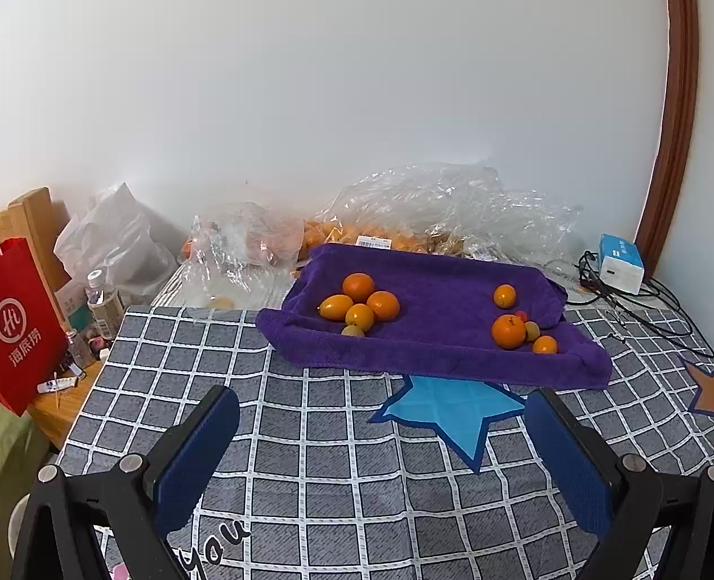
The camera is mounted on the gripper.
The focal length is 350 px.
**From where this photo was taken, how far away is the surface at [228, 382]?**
0.338 m

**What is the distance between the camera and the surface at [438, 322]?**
0.424 m

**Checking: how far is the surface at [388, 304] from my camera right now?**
0.416 m

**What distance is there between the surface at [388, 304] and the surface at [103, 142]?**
0.698 m

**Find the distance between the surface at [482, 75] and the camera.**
0.491 m

